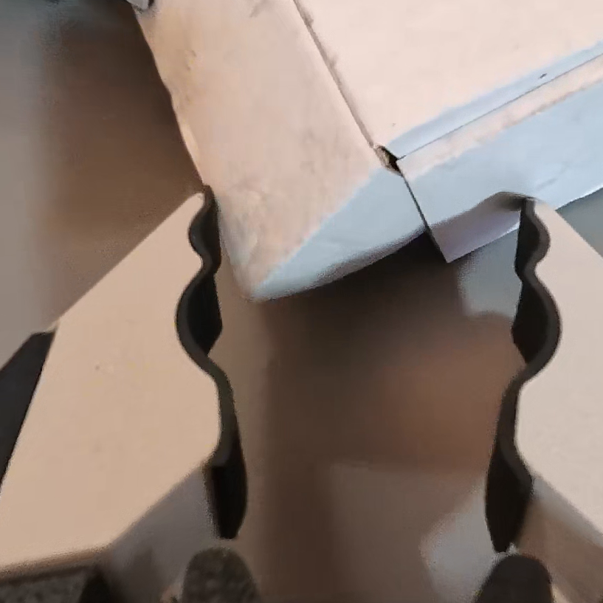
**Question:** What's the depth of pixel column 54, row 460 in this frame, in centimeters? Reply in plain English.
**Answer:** Measured from the camera, pixel column 54, row 460 is 7.7 centimeters away.

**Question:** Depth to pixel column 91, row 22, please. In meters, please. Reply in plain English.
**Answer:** Seen from the camera, pixel column 91, row 22 lies at a depth of 0.255 meters.

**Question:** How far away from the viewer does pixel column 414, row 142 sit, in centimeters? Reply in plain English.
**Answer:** From where the picture was taken, pixel column 414, row 142 is about 11.3 centimeters away.

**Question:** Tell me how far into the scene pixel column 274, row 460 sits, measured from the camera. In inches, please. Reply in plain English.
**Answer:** Pixel column 274, row 460 has a depth from the camera of 6.6 inches.

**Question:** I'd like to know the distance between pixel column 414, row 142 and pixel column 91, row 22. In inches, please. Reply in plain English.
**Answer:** The estimated distance from pixel column 91, row 22 to pixel column 414, row 142 is 7.9 inches.

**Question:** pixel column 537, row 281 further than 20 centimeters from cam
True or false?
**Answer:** false

